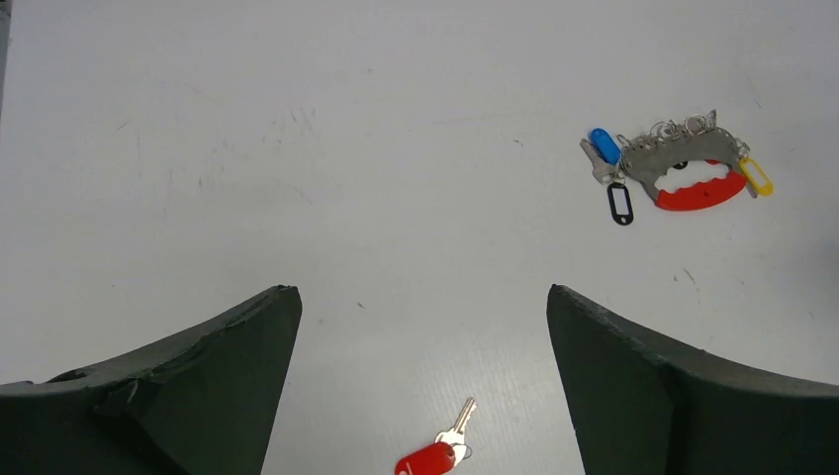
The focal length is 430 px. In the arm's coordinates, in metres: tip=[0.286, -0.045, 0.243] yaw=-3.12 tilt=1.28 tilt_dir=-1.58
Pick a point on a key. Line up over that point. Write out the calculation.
Key: pixel (440, 455)
Going straight down, the gripper lands at: (389, 369)
Error right in the image ≈ 0.043 m
Error up in the image ≈ -0.066 m
Image right, in the arm's axes = (cos(yaw), sin(yaw)) = (cos(-3.12), sin(-3.12)) = (-1.000, -0.022)
Image up, in the arm's axes = (-sin(yaw), cos(yaw)) = (0.022, -1.000)
Move = error right · image right + error up · image up = 0.043 · (-1.000, -0.022) + (-0.066) · (0.022, -1.000) = (-0.044, 0.065) m
Goal = tip + move = (0.286, -0.045) + (-0.044, 0.065) = (0.242, 0.020) m
Distance to move = √((-0.044)² + 0.065²) = 0.078 m
Lined up to begin with (within 0.02 m)? 0.078 ≥ 0.02, so no
